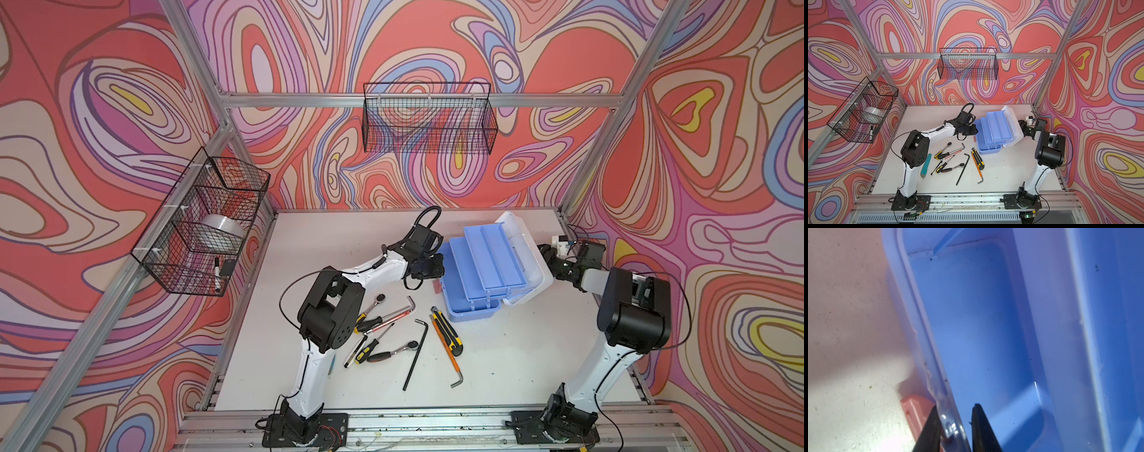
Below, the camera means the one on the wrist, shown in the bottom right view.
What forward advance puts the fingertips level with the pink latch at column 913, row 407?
~2.8cm.
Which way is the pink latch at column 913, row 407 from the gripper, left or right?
Left.
